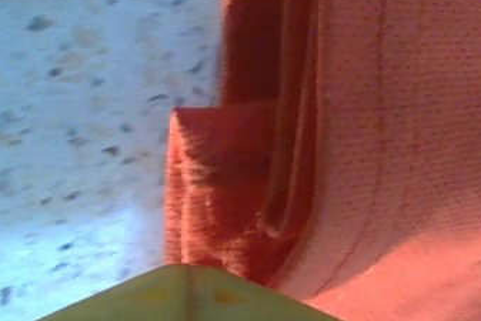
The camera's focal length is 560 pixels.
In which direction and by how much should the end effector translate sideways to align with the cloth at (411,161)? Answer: Roughly 32mm right for the cloth at (411,161).
